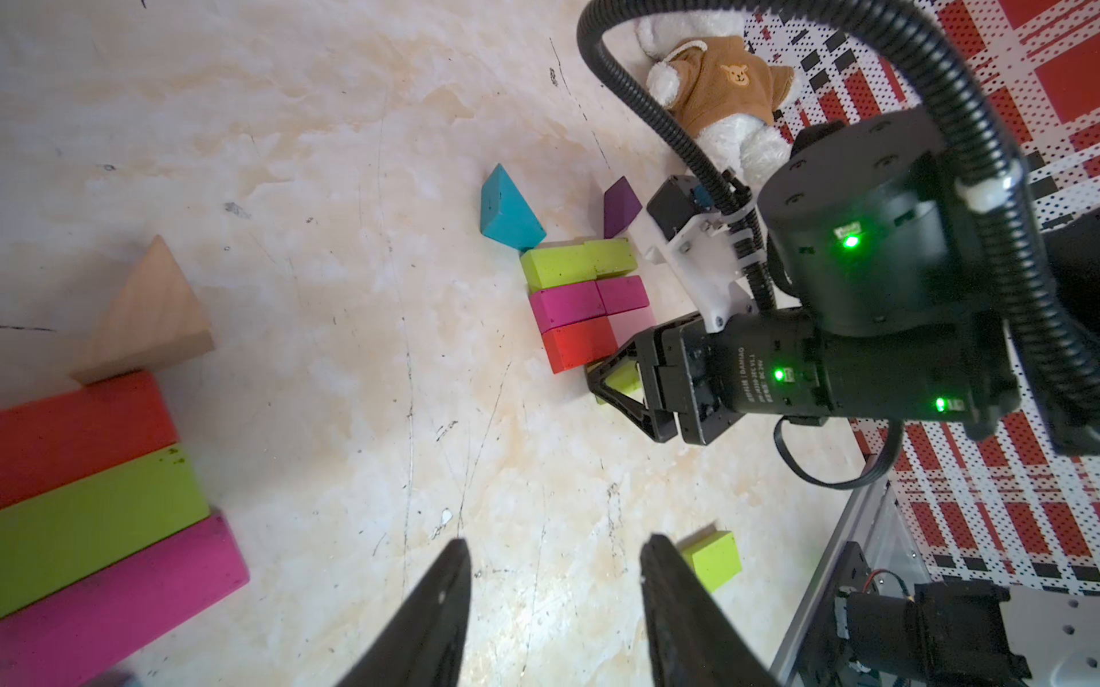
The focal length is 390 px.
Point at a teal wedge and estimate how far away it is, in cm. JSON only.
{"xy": [507, 209], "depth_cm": 26.6}
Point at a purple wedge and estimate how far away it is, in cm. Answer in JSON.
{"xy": [619, 206], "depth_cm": 36.2}
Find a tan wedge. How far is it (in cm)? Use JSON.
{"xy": [145, 316], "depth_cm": 14.5}
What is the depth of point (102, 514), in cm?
13.5
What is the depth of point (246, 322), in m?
0.187
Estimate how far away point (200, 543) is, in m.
0.147
